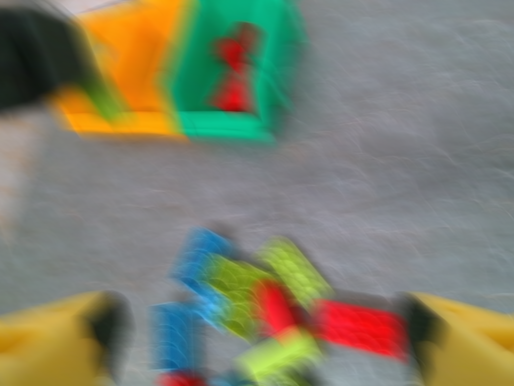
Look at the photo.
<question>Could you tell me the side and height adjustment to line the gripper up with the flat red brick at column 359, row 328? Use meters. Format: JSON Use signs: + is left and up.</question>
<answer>{"left_m": -0.080, "up_m": -0.138}</answer>
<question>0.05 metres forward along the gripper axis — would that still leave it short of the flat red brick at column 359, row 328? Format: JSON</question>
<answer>{"result": true}</answer>
